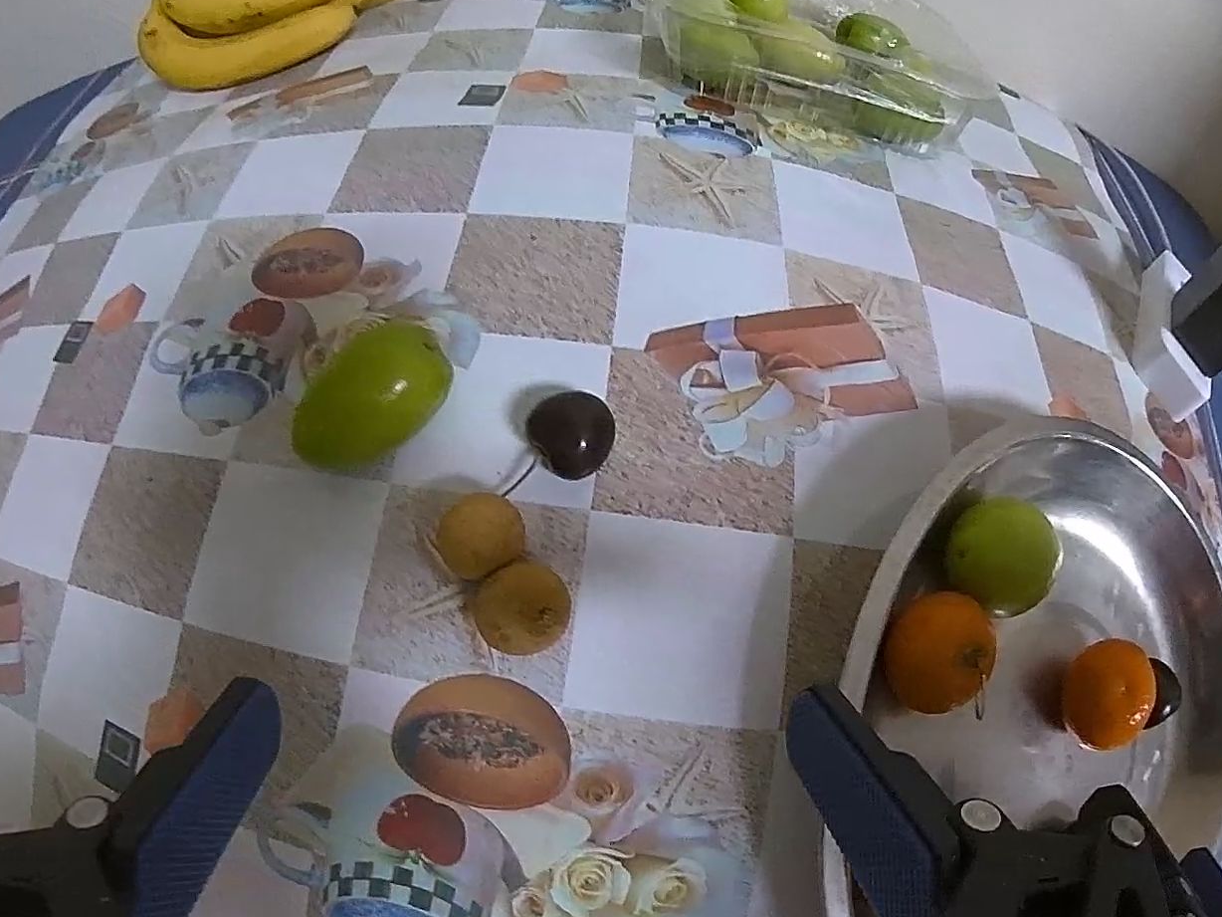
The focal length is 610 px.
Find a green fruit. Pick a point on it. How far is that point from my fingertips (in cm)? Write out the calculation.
Where the fingertips would meet: pixel (526, 661), depth ≈ 13.1 cm
Green fruit: pixel (387, 379), depth ≈ 17.8 cm
Ahead = object depth - fingertip depth = 17.8 - 13.1 = 4.7 cm
Right of the fingertips ≈ -4.2 cm
Down from the fingertips ≈ -7.1 cm
Straight-line distance = √(ahead² + right² + down²) = √(4.7² + (-4.2)² + (-7.1)²) = 9.5 cm
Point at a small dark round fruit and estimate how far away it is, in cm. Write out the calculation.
Position in the image: (569, 428)
Opposite edges: (553, 394), (592, 473)
Size in the image = √((592 - 553)² + (473 - 394)²) = 88 px
True size ≈ 2.7 cm
Depth = focal length · true size / size in the image = 610 · 2.7 / 88 = 18.7 cm
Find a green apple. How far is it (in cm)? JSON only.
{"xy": [802, 56], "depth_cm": 21.6}
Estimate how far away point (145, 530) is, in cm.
20.1
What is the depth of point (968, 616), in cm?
13.9
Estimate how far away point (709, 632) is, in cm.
17.6
